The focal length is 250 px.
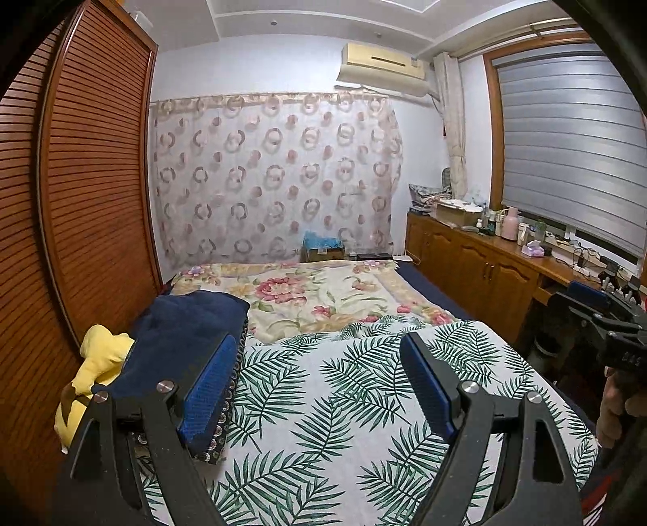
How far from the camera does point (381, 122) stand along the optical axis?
184.6 centimetres

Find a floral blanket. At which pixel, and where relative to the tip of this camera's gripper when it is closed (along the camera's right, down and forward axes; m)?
[307, 291], offset (-0.049, 0.059, 1.079)

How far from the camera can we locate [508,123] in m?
1.256

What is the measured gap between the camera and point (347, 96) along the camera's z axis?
1723 mm

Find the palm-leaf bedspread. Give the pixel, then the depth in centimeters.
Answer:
(324, 405), 30.8 centimeters

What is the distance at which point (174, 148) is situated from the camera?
162.1 cm

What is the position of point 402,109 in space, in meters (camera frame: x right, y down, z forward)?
(0.766, -1.490, 1.831)

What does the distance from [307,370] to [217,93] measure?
7.019ft

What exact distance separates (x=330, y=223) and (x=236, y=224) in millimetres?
799

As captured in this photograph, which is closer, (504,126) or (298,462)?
(298,462)

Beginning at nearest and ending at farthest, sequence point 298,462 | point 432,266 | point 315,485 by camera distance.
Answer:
point 315,485 → point 298,462 → point 432,266

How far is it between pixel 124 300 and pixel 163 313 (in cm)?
75.0

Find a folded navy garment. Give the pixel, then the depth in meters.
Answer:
(186, 336), 0.279 meters

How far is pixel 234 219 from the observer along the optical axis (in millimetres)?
1955

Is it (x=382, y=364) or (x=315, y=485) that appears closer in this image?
(x=315, y=485)

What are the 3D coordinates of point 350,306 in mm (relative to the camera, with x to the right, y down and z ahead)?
(142, 150, 1079)

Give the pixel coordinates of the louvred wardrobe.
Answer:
(93, 202)

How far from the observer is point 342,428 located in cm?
27.1

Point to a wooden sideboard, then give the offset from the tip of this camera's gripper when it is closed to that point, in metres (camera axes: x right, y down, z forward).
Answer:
[485,263], offset (1.055, -0.091, 1.187)

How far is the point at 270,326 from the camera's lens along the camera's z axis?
3.006 feet

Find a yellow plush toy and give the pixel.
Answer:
[97,364]

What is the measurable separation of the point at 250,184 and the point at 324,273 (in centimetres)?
103.7

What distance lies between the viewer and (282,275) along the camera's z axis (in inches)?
54.79
